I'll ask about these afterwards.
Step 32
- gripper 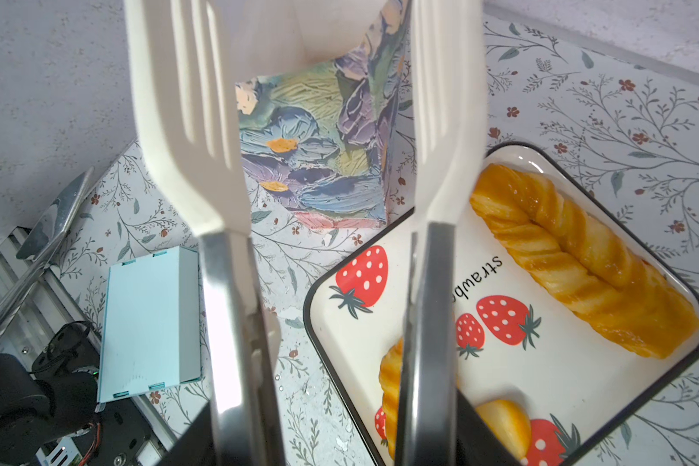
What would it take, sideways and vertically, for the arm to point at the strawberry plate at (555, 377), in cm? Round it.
Right 23 centimeters, down 20 centimeters.
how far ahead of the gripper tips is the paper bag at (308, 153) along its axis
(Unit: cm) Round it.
14 centimeters.
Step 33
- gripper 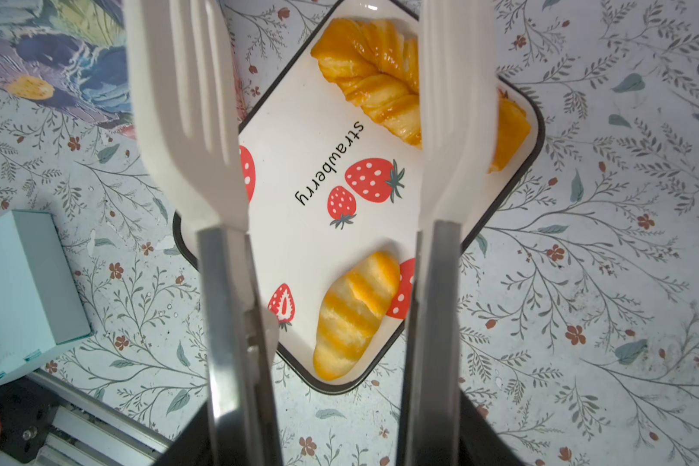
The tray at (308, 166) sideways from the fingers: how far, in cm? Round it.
Left 3 centimeters.
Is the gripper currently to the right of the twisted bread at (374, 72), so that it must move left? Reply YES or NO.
NO.
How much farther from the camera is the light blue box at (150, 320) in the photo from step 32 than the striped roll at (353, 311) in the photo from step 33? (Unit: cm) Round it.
8 centimeters.
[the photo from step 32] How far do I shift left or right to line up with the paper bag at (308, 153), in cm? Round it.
Left 2 centimeters.
